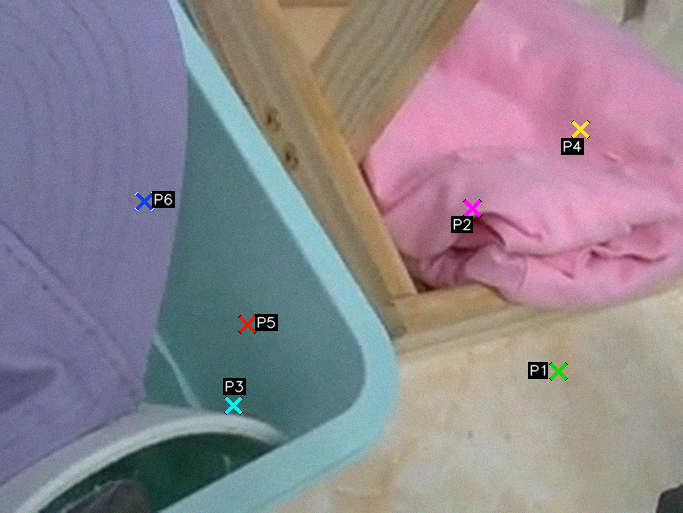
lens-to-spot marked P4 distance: 53 cm
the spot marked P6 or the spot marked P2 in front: the spot marked P6
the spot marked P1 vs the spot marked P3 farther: the spot marked P1
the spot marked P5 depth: 33 cm
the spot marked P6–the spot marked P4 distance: 33 cm
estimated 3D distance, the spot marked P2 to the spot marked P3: 16 cm
